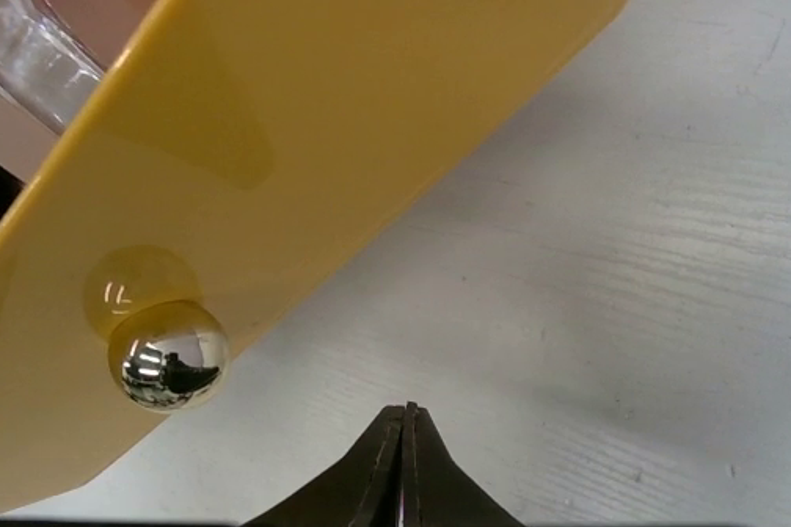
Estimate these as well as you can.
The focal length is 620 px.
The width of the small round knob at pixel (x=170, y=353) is 2.2 cm.
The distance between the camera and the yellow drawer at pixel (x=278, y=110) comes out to 8.8 cm.
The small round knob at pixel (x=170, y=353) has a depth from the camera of 11.8 cm.
